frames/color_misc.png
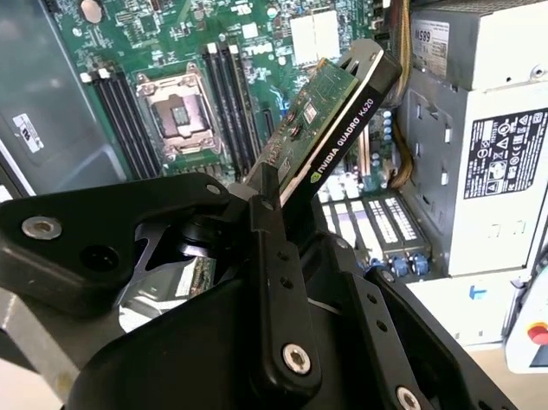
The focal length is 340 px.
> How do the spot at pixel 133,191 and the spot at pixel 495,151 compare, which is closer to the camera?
spot at pixel 133,191
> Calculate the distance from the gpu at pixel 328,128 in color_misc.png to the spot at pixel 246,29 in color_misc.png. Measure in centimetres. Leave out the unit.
25.2
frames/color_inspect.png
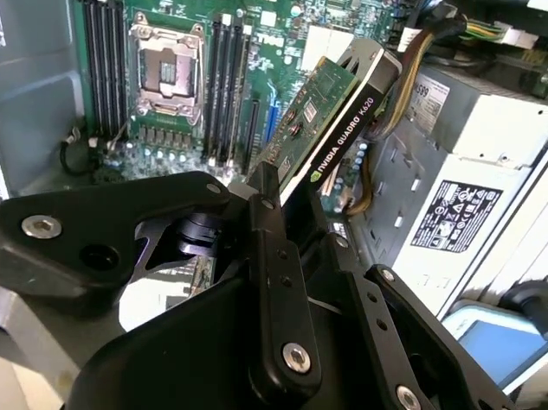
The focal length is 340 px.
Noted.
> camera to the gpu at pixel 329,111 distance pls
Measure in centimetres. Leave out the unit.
13.9
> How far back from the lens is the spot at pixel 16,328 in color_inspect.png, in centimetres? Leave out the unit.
6.1
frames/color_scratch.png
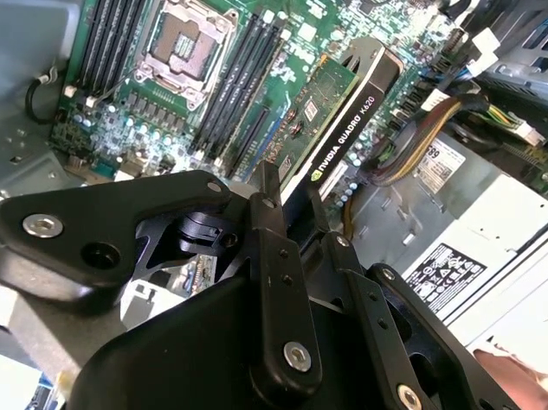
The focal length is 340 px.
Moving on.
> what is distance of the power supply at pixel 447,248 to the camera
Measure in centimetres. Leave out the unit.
26.4
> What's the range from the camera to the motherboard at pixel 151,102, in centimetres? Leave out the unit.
34.4
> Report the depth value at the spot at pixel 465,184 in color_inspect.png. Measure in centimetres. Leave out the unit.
26.2
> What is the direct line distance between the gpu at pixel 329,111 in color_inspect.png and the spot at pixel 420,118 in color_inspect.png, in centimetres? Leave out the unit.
20.1
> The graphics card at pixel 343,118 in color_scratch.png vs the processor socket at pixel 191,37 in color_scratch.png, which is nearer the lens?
graphics card
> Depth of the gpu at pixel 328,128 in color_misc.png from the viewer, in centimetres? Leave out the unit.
13.3
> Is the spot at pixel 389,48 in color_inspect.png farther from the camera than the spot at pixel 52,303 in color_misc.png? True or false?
True.
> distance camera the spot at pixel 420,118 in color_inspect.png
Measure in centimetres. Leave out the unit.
30.4
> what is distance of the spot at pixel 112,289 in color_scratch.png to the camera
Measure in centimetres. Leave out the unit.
6.3
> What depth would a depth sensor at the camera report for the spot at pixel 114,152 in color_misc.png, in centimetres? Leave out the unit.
40.3
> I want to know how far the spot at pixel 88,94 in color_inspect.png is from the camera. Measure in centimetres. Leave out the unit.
36.8
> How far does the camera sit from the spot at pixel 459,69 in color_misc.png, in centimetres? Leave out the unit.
23.7
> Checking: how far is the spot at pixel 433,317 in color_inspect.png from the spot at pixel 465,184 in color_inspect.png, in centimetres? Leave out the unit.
19.6
